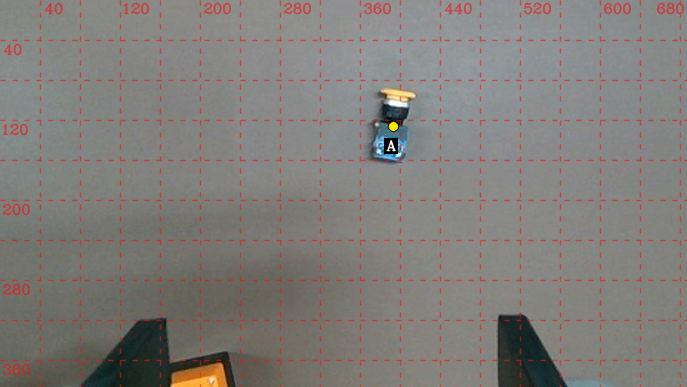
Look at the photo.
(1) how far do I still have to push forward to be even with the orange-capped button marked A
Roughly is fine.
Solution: Approx. 0.44 metres.
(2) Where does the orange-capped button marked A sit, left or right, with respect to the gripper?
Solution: Right.
